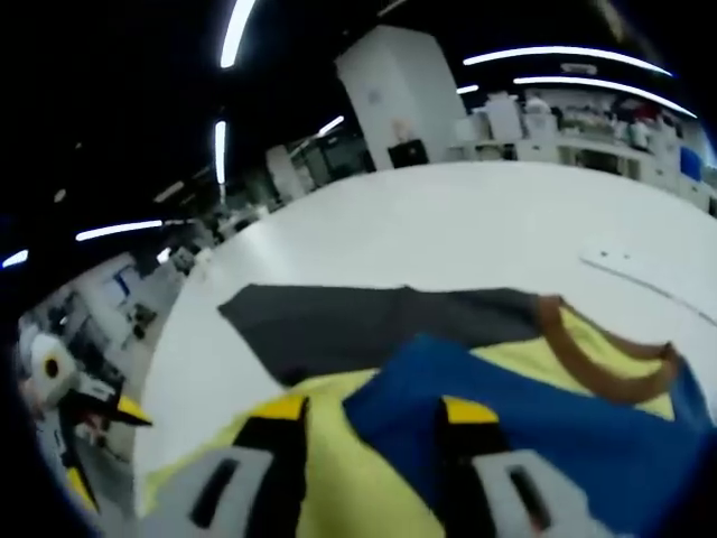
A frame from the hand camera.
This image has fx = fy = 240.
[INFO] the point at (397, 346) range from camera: 18 cm.
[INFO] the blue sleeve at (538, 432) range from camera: 8 cm.
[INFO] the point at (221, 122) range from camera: 251 cm.
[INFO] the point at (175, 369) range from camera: 26 cm.
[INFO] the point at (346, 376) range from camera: 17 cm.
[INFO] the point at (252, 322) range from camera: 29 cm.
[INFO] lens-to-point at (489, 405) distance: 11 cm.
